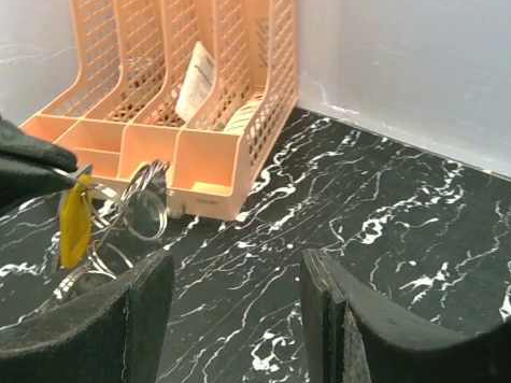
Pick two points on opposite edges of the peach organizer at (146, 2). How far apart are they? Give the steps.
Real size ≈ 35.4 cm
Edge pixels: (75, 82), (296, 82)
Size in pixels = 296 − 75 = 221 px
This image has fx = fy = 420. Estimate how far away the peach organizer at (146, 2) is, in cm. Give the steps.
Depth = focal length × real size ÷ size in pixels = 420 × 35.4 ÷ 221 = 67.3 cm
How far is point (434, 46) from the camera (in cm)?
54.8
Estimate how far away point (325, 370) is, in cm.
10.2
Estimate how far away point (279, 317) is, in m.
0.424
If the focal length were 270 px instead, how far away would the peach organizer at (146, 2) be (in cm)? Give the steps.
Depth = focal length × real size ÷ size in pixels = 270 × 35.4 ÷ 221 = 43.2 cm
